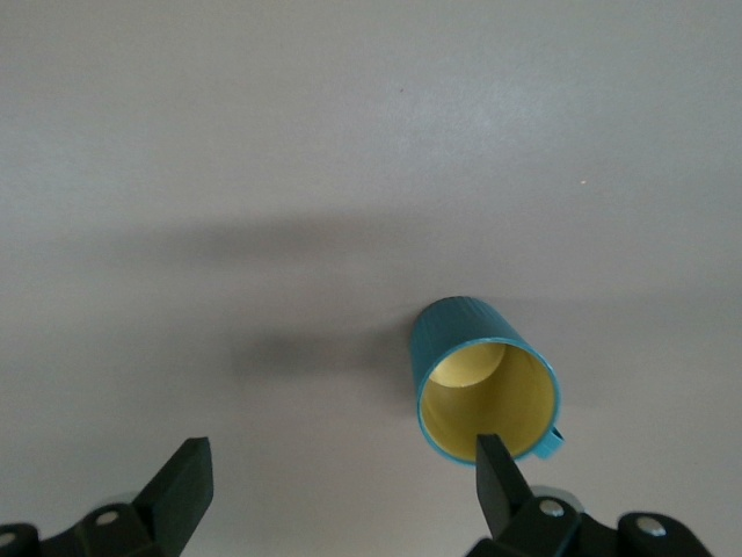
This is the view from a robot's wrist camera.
### is the gripper right of the cup at column 482, row 382
True or false?
false

### how far is the cup at column 482, row 382 in front of gripper along the direction its pointing
~16.7 cm

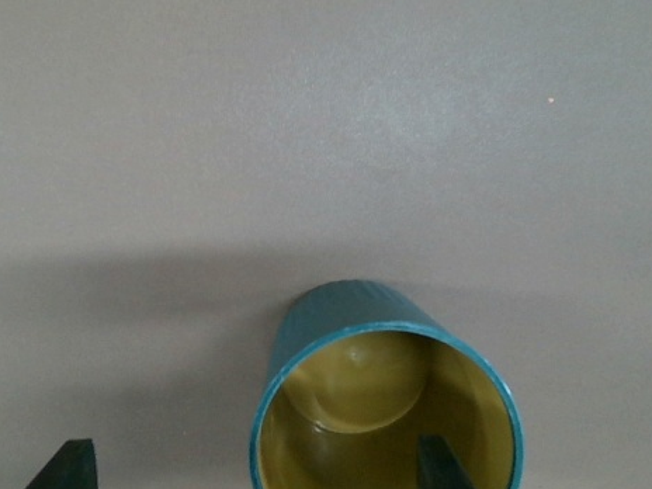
### is the gripper right of the cup at column 368, row 377
True or false?
false

### how far is the cup at column 368, row 377 in front of gripper along the direction its pointing
~8.1 cm

